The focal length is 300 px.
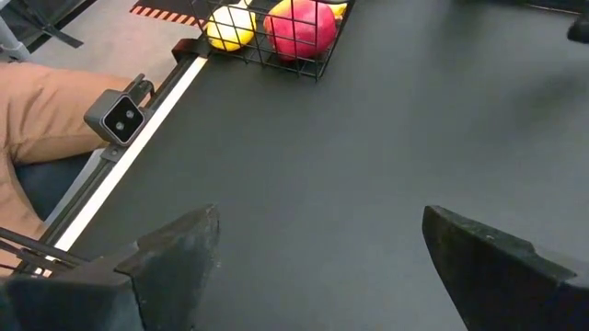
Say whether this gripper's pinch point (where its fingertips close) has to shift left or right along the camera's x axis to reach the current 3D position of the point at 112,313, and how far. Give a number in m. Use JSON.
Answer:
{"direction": "left", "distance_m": 0.044}

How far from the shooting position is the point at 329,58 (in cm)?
41.2

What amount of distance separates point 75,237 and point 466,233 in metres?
0.35

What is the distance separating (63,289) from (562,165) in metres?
0.43

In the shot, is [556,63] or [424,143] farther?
[556,63]

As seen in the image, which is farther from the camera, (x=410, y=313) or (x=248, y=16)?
(x=248, y=16)

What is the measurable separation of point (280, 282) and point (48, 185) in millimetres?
687

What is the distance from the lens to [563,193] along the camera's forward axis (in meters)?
0.30

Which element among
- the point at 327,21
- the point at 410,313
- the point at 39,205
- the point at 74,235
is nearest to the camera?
the point at 410,313

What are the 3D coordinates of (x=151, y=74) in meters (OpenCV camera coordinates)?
(-0.761, -0.489, 1.538)

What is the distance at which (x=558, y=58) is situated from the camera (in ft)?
1.32

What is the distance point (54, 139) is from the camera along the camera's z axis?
26.18 inches

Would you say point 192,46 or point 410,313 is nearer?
point 410,313

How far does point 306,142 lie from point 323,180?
0.175 feet

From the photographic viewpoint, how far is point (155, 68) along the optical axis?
155.8 cm

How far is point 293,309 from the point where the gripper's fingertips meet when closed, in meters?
0.18

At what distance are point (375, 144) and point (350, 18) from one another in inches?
9.22

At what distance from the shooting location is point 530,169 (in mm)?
319

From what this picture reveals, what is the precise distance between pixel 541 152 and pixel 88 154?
880 mm

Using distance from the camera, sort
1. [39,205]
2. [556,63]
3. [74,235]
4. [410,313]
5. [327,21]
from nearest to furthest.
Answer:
[410,313] < [74,235] < [327,21] < [556,63] < [39,205]

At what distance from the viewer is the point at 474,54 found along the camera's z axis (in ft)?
1.35

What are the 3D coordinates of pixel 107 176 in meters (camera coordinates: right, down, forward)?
(-0.211, 0.011, 0.327)

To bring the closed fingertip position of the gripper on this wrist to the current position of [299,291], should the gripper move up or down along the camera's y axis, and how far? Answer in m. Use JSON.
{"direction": "down", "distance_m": 0.093}

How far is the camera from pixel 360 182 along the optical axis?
31.6 centimetres

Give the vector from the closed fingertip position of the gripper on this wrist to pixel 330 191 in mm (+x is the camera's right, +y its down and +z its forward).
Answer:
(25, 7, 203)

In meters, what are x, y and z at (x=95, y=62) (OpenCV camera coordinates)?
(-1.100, -0.575, 1.598)

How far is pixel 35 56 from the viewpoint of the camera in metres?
1.63
